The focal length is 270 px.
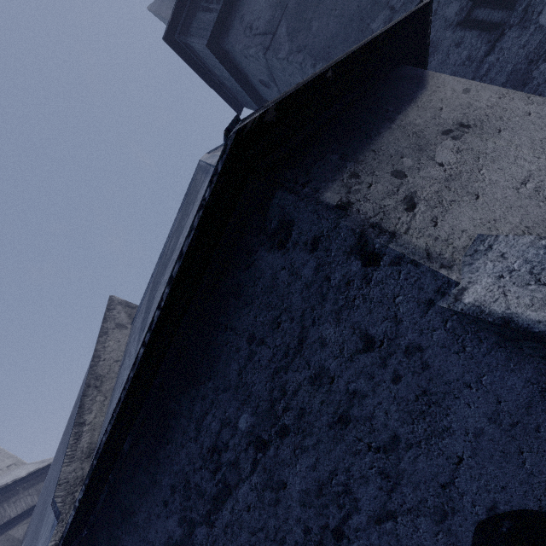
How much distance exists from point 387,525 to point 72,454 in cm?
564

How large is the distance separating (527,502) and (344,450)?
4.19 ft

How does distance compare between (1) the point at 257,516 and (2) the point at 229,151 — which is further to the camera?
(1) the point at 257,516

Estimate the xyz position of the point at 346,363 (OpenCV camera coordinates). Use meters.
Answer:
(0.67, 0.82, 2.48)

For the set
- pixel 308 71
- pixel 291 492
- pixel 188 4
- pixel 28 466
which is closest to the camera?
pixel 291 492

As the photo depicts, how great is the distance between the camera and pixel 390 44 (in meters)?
3.61

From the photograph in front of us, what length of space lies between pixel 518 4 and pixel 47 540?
13.2 m

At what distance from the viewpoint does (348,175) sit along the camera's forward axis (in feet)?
9.37

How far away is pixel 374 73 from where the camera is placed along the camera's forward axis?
3.85 metres

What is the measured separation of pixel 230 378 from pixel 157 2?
15676 millimetres

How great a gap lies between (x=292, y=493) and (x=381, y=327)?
192 cm

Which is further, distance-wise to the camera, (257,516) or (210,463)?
(210,463)

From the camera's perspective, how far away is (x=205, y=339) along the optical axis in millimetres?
3221

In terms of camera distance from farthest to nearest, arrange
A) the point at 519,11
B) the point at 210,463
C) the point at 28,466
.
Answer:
the point at 28,466, the point at 519,11, the point at 210,463

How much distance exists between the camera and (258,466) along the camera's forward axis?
2.89 metres

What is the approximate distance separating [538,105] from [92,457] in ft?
29.4

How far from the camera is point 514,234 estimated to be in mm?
2322

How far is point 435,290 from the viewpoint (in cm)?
217

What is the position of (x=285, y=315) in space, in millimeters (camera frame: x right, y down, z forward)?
(125, 427, 2758)

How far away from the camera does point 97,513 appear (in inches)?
163

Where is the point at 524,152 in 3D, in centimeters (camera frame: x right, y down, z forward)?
(267, -128, 290)

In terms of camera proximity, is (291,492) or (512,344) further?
(291,492)

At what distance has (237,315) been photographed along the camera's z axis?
3.02 meters
